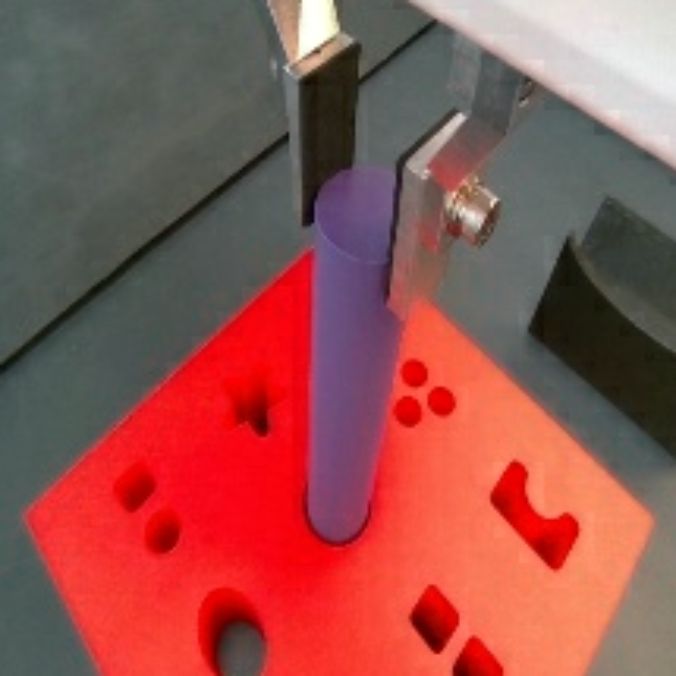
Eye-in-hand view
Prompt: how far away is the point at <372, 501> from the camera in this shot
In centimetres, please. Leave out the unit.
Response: 25

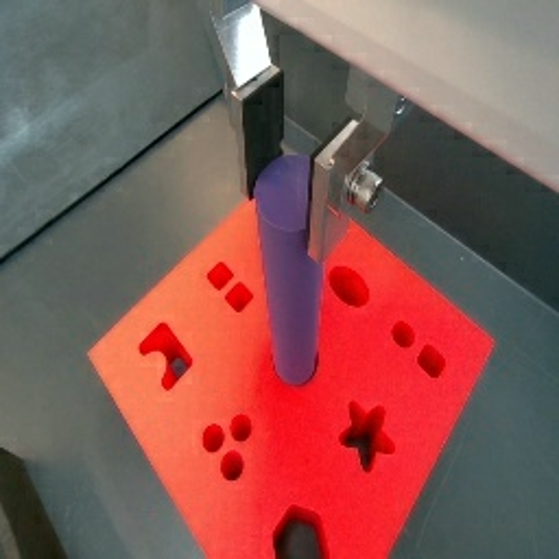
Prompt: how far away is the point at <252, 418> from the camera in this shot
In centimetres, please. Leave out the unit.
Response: 24

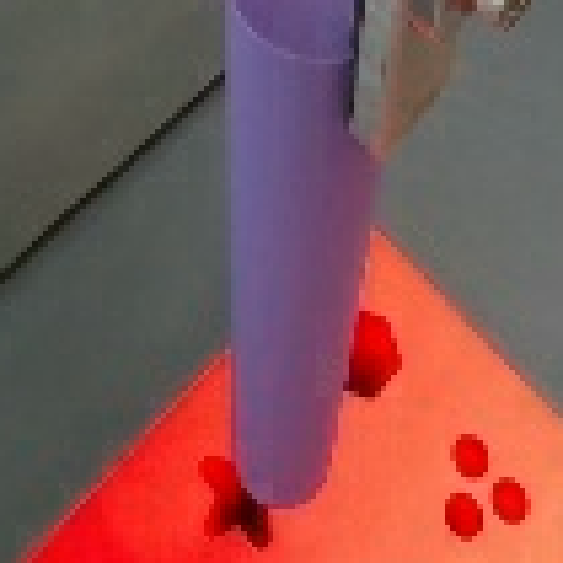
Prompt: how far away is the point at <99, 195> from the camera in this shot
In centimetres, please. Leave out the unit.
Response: 46

